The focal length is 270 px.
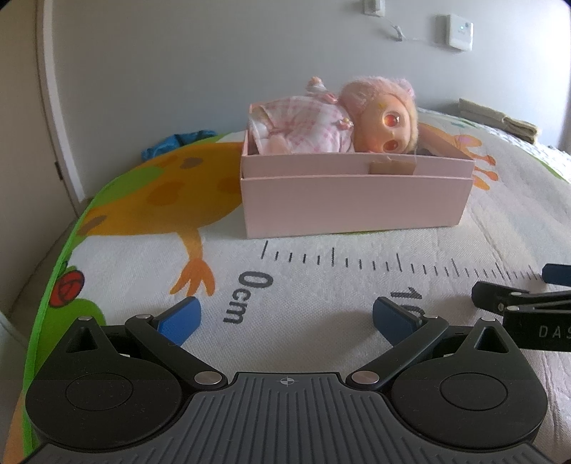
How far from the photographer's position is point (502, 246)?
19.6 centimetres

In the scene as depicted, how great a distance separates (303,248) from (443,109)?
1.152 metres

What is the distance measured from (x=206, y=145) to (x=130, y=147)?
1024mm

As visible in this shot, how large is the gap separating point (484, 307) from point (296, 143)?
178mm

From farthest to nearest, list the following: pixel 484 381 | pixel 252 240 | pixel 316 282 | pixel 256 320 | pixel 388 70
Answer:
pixel 388 70
pixel 252 240
pixel 316 282
pixel 256 320
pixel 484 381

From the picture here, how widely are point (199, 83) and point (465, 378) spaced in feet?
3.884

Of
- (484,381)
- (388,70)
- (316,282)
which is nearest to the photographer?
(484,381)

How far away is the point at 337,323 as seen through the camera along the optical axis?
14.5cm

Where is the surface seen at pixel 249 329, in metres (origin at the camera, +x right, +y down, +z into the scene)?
(-0.020, 0.053, 0.142)

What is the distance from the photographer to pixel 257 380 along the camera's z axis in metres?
0.060

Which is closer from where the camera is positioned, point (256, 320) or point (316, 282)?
point (256, 320)

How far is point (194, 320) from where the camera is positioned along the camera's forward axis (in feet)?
0.416

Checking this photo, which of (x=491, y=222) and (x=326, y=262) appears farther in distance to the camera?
(x=491, y=222)

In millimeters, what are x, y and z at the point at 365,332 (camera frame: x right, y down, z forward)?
(45, 55, 140)

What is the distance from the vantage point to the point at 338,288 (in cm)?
16.6

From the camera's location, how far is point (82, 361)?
0.054 metres

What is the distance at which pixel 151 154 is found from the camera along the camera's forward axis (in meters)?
0.983

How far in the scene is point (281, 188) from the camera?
0.177 meters

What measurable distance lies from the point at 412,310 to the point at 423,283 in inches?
1.09

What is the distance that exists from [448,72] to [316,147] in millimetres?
1128

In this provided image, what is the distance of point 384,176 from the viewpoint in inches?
6.96

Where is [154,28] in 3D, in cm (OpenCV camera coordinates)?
(-55.9, -87.8, 78.1)
